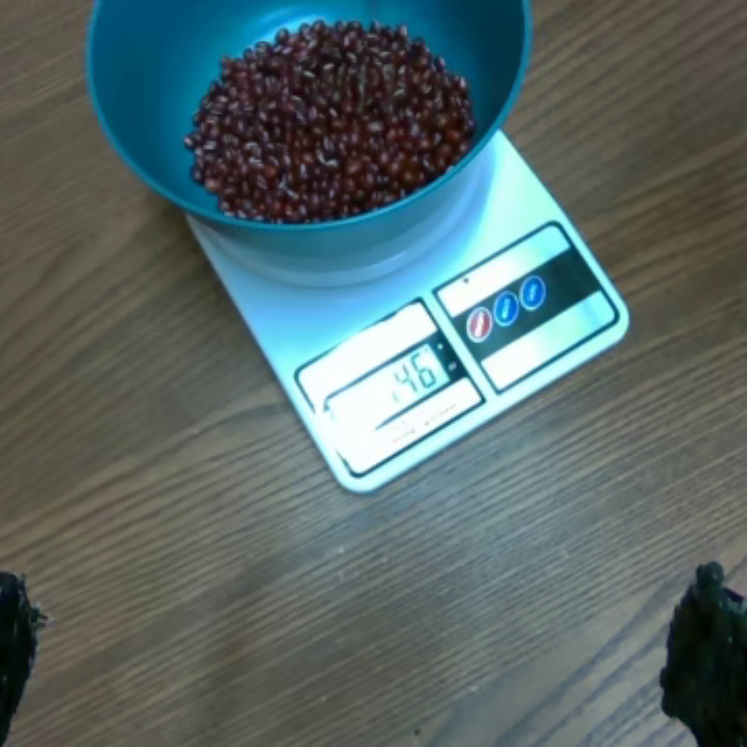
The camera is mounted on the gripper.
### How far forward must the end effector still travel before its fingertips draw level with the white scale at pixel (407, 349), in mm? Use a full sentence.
For the fingertips to be even with the white scale at pixel (407, 349), the arm must advance 209 millimetres.

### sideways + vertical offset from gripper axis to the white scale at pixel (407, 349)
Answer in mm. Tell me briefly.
It's 21 millimetres right and 51 millimetres down.

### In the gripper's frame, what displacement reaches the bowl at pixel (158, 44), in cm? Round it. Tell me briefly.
You'd move 9 centimetres left, 7 centimetres up and 25 centimetres forward.

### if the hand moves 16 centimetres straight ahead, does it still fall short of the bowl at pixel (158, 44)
yes

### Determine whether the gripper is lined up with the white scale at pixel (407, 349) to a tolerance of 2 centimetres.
no

